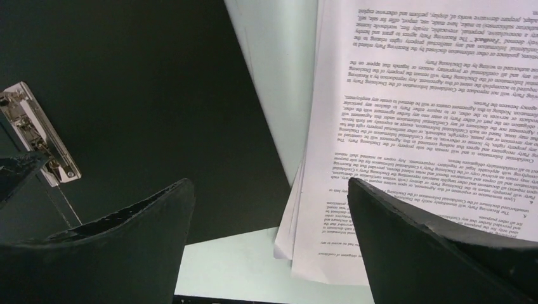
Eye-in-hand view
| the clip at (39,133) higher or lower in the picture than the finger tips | higher |
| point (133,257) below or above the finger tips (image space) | below |
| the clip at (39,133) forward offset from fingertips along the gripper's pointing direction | 100 mm |
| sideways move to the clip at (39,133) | left 226 mm |
